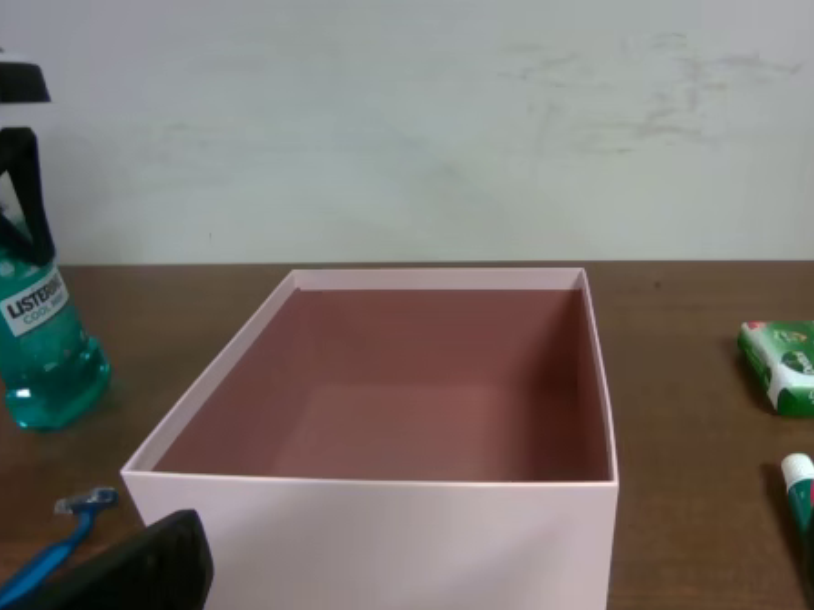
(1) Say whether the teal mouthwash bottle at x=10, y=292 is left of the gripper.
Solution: yes
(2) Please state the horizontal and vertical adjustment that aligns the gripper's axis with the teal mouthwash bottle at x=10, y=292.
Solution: left by 30.2 cm, down by 6.1 cm
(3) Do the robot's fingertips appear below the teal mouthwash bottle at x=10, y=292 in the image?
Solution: yes
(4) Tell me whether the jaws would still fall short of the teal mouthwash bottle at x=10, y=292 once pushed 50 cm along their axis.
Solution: no
